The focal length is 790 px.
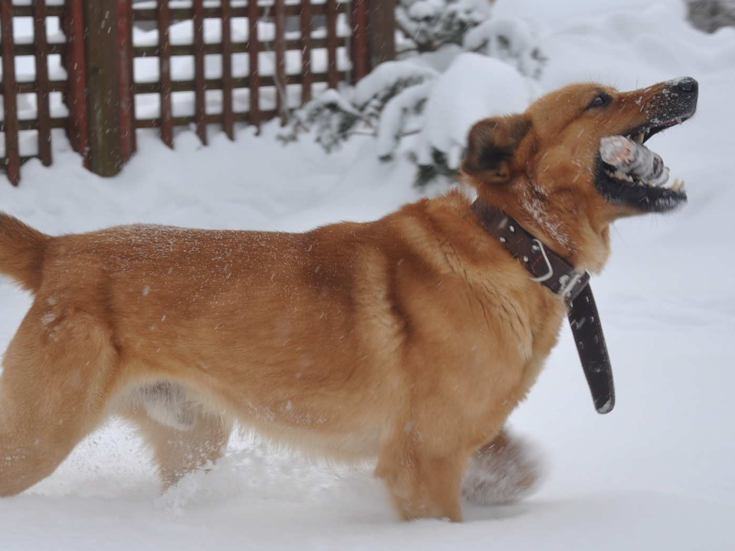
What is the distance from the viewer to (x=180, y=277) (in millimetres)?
2518

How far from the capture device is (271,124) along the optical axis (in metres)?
7.53

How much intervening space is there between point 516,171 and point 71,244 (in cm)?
150

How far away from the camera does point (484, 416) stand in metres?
2.46

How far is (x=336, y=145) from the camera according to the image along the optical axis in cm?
720

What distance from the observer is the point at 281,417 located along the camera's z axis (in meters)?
2.56

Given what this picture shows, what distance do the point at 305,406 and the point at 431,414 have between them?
410 millimetres

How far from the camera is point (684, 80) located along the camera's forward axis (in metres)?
2.57

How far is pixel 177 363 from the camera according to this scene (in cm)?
248

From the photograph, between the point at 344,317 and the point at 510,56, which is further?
the point at 510,56

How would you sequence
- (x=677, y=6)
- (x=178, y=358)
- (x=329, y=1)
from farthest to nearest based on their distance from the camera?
(x=677, y=6) → (x=329, y=1) → (x=178, y=358)

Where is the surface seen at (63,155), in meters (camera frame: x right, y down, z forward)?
(-2.56, -1.01, 6.52)

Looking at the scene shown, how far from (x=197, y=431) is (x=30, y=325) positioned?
2.50 ft

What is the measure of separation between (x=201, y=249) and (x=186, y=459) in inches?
33.3

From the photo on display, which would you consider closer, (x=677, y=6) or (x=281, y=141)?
(x=281, y=141)

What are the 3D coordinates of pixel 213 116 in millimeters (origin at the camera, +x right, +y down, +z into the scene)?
(-1426, -1466, 7236)

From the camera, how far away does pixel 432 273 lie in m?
2.54

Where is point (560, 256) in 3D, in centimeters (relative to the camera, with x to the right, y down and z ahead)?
(62, -6, 257)

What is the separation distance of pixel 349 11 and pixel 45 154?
10.9 ft

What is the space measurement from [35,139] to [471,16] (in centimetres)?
429

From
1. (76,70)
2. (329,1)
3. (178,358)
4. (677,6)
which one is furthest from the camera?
(677,6)

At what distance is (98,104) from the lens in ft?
21.6
